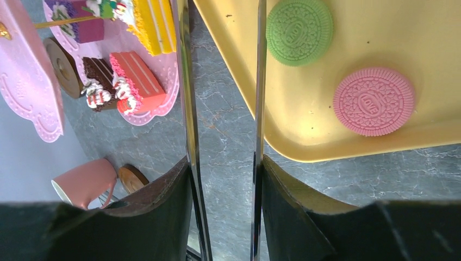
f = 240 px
A speaker who always confuses left and right asks for 'the left one' of the green macaron at (300, 19) and the pink macaron at (373, 100) in this picture. Which do they actually want, the green macaron at (300, 19) or the pink macaron at (373, 100)?
the pink macaron
Should a hand pushing the pink mug toward the gripper rest on its left side, camera's view?
yes
Which wording, closer to or farther from, turns 'the pink macaron at (373, 100) is ___ the lens than the pink mug' into an incorrect statement?
farther from
If a depth image from this camera shows near things brighter, would the pink mug appear darker than the green macaron at (300, 19)?
yes
To get the pink macaron at (373, 100) out of the picture by the shortest sideways route, do I slide it right or left?
right
Someone directly behind the camera, looking where it looks, wants to face the pink mug. Should they turn left or right?
left
